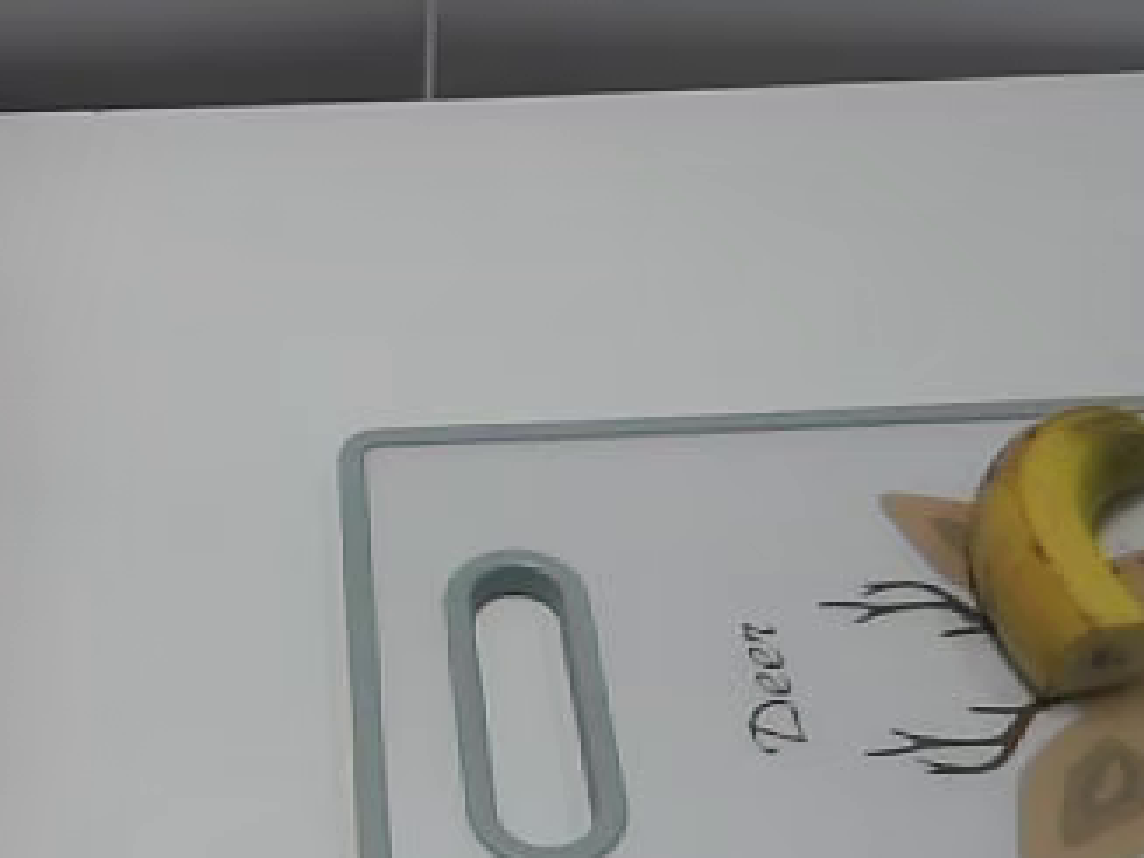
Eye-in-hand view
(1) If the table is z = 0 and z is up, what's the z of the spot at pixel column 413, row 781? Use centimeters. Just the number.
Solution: 0.0
